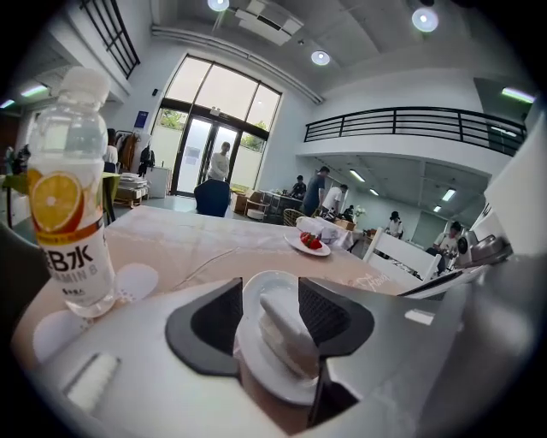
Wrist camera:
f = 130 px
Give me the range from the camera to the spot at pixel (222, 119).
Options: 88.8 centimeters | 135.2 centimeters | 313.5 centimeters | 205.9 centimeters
313.5 centimeters

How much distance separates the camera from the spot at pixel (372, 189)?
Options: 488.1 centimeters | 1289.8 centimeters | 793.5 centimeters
488.1 centimeters

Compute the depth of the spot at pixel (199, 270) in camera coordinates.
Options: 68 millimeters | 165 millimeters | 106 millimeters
165 millimeters

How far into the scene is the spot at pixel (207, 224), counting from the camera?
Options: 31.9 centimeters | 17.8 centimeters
31.9 centimeters

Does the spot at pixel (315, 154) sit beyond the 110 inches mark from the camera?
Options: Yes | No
Yes

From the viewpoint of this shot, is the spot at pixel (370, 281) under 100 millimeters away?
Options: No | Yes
No

